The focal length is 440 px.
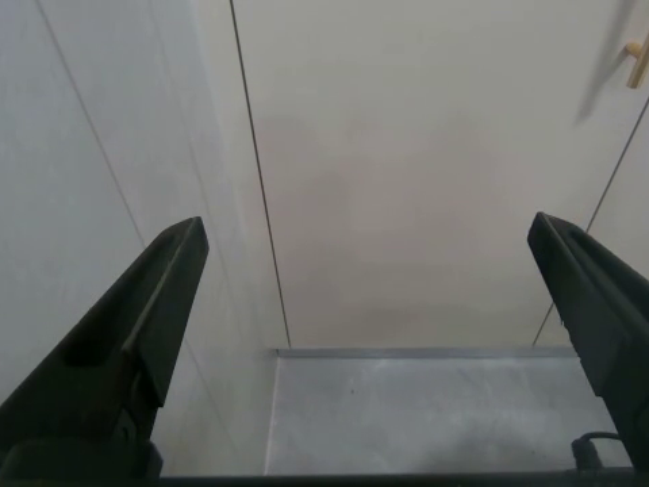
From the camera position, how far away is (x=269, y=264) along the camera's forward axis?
599mm

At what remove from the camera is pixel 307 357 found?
2.767 ft

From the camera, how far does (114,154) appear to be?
0.240 metres

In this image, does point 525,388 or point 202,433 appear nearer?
point 202,433

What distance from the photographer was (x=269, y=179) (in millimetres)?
490

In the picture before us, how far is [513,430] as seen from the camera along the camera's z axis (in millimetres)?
736

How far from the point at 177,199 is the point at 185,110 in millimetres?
76

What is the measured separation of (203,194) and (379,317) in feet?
1.250

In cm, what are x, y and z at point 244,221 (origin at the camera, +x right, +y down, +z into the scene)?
(-9.8, -2.8, 54.2)

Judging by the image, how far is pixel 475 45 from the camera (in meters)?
0.383

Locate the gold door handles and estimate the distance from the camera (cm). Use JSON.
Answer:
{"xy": [648, 39], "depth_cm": 36.8}

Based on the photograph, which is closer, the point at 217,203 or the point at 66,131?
the point at 66,131

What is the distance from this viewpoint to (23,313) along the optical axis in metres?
0.178

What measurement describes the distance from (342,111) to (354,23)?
0.081m

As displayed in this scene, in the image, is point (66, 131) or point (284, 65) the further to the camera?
point (284, 65)

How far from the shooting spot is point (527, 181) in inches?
19.16

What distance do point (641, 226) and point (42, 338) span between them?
616 millimetres

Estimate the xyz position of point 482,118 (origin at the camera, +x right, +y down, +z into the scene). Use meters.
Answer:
(0.157, -0.125, 0.432)
